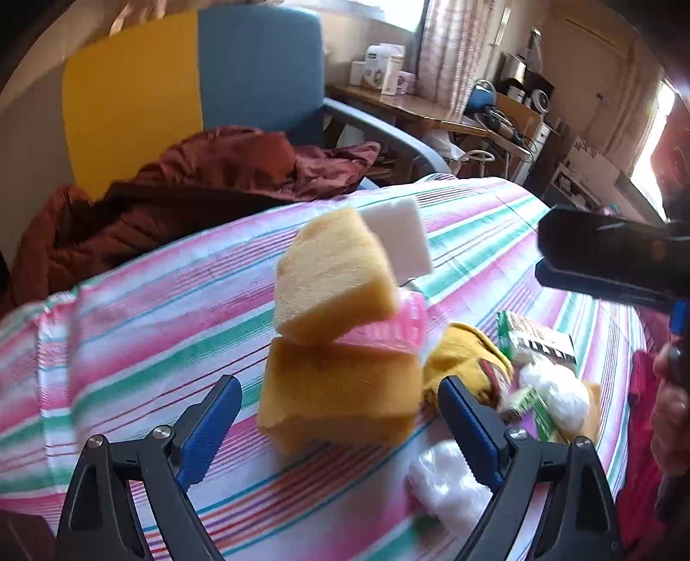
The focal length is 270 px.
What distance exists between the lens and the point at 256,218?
259 mm

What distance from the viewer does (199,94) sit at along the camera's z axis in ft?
1.448

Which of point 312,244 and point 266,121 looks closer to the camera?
point 312,244

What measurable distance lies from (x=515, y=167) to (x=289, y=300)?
2130 millimetres

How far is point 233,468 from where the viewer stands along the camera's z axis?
125 mm

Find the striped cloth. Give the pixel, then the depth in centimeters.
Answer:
(172,311), 18.0 centimeters

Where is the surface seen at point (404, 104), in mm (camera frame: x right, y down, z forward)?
(237, -717, 749)

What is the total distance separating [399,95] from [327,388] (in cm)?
124.6

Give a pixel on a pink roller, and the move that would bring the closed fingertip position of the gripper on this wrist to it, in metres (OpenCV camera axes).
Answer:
(388, 327), offset (0.025, -0.022, 0.002)

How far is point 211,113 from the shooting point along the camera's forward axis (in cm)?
49.6

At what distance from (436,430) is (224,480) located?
0.462ft

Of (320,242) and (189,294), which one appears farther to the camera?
(189,294)

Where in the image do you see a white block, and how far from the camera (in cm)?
[398, 237], 17.6 cm

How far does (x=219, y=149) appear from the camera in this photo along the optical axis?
293mm

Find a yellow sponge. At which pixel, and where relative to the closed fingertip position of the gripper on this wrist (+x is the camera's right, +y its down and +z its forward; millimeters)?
(340, 393), offset (1, 6, -16)

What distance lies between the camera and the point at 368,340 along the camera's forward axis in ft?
0.441

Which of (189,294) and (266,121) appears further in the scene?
(266,121)

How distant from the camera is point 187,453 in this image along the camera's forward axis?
0.061 metres

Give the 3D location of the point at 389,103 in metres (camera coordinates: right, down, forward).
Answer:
(0.168, -0.662, 0.697)

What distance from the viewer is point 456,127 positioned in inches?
28.26

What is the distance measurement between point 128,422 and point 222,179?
0.295 metres
